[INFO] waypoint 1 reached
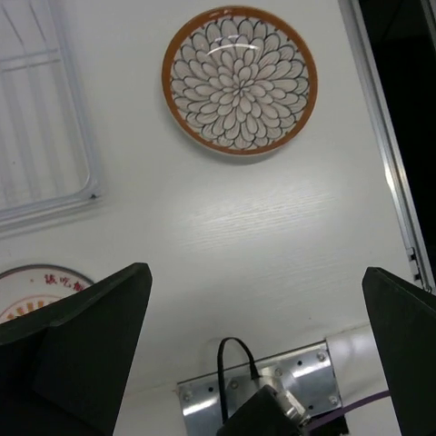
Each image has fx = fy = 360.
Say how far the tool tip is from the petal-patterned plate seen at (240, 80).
Distance is 411 millimeters.

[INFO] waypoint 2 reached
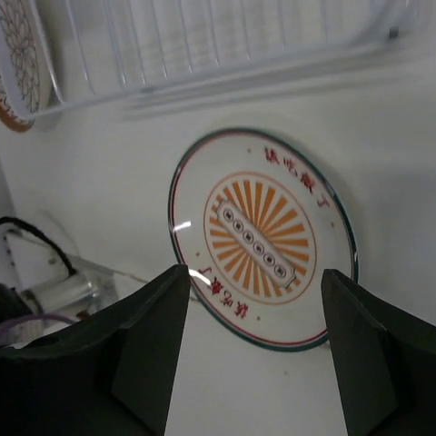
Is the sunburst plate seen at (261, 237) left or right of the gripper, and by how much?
About 5 millimeters right, I think.

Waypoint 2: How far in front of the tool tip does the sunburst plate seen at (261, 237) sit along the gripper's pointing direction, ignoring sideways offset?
115 millimeters from the fingertips.

